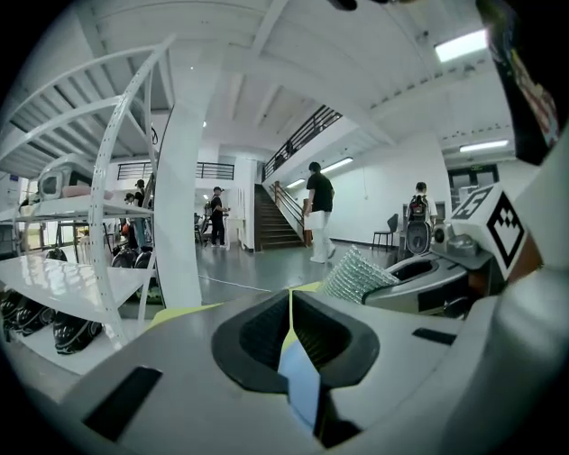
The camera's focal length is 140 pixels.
From the look of it, the spot at (286, 99) is 3.57 meters from the camera.
The z-distance from the camera to the spot at (239, 113) is 4.54 meters.
The depth of the spot at (377, 249) is 2.91 meters.
Of the spot at (311, 154) and the grey floor @ (257, 272), the one nearer the lens is the grey floor @ (257, 272).
From where the picture was taken, the spot at (229, 259) is about 2.33 meters away.
